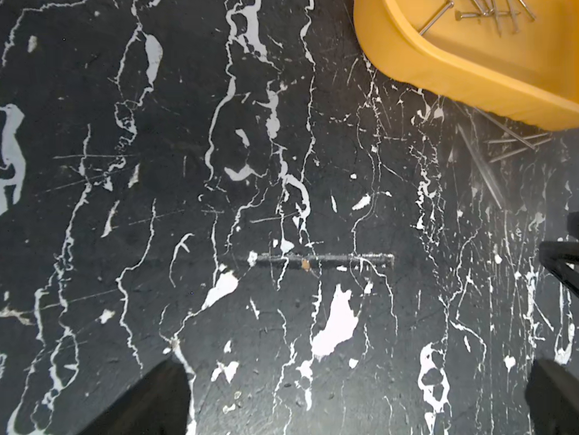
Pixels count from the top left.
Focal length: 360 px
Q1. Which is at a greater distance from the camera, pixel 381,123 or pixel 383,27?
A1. Pixel 381,123

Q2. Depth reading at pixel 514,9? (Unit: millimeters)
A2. 263 millimetres

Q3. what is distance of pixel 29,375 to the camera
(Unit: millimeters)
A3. 202 millimetres

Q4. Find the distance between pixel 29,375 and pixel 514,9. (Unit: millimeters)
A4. 392 millimetres

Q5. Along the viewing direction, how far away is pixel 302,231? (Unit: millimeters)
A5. 229 millimetres

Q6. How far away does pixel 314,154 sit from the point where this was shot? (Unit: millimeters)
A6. 231 millimetres

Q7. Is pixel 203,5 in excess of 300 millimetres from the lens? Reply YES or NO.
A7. NO

